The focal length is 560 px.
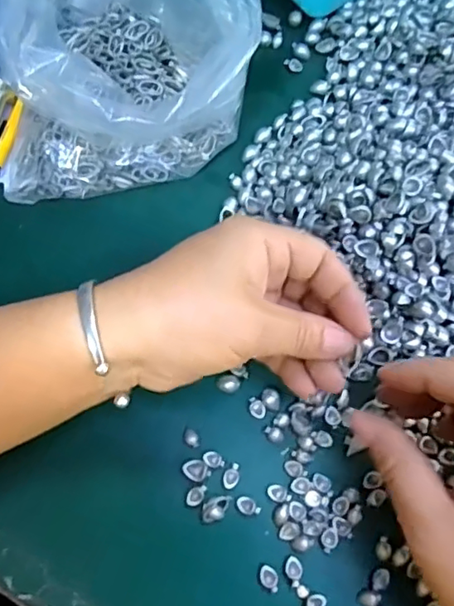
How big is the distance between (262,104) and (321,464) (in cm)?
22.5

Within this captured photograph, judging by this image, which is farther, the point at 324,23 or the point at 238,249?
the point at 324,23

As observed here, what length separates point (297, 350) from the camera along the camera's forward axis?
240mm

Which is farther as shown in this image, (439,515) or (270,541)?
(270,541)

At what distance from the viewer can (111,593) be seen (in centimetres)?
27.2

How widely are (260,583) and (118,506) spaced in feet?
0.25

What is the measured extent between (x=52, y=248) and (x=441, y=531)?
0.25 metres

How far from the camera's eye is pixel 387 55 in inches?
14.22

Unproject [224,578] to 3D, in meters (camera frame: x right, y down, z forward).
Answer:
(-0.002, 0.131, 0.275)

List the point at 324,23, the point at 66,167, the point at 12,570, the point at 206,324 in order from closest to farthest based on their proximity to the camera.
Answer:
the point at 206,324 → the point at 12,570 → the point at 66,167 → the point at 324,23

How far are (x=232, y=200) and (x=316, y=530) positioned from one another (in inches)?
7.25

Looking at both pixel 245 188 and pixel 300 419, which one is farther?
pixel 245 188

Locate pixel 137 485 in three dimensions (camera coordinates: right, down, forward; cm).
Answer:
(-4.5, 9.2, 28.5)

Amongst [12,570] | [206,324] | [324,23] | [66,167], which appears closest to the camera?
[206,324]

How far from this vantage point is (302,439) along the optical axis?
0.29 m

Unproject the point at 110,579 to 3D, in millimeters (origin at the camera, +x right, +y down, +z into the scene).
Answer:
(-56, 133, 273)

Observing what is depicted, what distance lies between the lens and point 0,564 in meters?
0.27

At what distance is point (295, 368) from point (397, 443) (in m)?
0.05

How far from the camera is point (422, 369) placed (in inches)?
9.19

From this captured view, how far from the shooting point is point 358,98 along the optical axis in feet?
1.16

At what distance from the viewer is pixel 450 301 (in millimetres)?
305

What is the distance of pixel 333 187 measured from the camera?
0.31m
